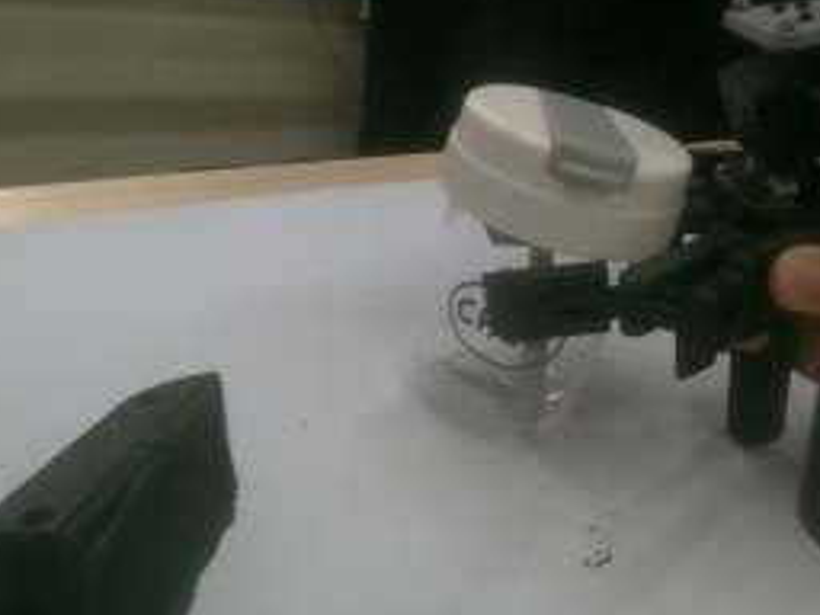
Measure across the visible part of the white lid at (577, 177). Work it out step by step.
Actual size: about 7.6 cm
Endpoints: (451, 142), (679, 207)
Size in the image = sqrt((679 - 451)^2 + (207 - 142)^2) = 237 px
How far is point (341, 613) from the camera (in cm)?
19.5
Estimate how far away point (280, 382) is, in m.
0.278
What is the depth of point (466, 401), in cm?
26.7
